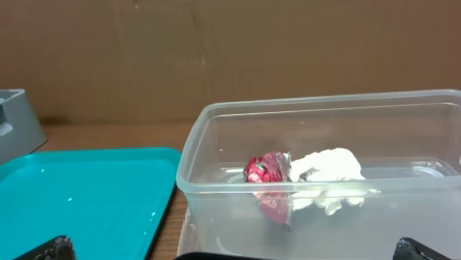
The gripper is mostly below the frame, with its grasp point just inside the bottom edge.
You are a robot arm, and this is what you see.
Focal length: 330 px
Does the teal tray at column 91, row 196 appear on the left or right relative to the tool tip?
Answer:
left
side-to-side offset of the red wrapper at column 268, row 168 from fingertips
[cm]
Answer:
right 4.1
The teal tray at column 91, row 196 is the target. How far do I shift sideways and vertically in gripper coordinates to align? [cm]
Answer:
left 19.3, down 19.1
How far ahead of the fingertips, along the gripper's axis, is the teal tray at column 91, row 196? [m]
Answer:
0.296
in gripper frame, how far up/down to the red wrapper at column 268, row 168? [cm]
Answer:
down 13.1
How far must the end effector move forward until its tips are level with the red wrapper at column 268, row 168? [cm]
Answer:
27.0
